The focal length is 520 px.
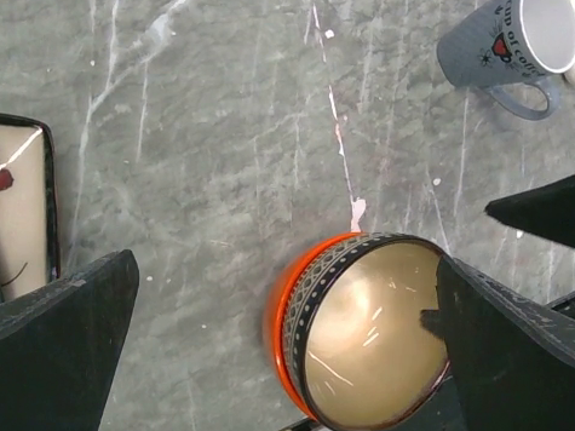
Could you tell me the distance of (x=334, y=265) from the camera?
0.850 ft

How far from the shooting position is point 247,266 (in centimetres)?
33.4

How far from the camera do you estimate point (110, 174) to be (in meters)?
0.30

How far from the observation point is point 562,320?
0.309 ft

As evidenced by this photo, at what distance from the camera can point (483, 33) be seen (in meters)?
0.36

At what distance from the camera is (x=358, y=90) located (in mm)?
380

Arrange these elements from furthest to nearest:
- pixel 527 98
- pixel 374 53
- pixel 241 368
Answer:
pixel 527 98 > pixel 374 53 > pixel 241 368

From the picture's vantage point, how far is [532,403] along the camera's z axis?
0.09m

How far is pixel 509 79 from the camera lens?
37.8 cm

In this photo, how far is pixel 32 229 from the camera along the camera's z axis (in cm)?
24.4

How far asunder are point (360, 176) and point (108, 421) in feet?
0.74

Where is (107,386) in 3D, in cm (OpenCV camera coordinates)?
(-4.5, 4.3, 13.2)

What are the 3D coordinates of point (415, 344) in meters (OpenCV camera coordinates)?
(0.079, 0.079, 0.318)

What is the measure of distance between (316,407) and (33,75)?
0.748 ft

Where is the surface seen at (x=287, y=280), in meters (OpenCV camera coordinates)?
(0.000, 0.035, 0.287)

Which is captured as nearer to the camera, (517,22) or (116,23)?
(116,23)

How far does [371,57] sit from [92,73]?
0.650 feet

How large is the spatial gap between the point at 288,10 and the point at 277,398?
0.26 metres

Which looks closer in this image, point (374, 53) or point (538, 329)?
point (538, 329)

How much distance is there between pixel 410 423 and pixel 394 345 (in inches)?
4.07

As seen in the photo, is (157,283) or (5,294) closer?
(5,294)

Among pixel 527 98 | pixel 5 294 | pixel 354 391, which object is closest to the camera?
pixel 5 294

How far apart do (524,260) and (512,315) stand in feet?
1.32
